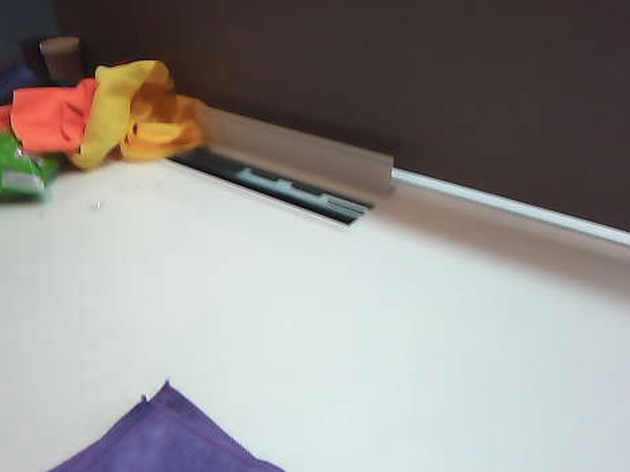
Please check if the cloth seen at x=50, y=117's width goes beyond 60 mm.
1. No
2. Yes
2
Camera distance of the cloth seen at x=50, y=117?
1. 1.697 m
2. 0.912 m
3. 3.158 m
2
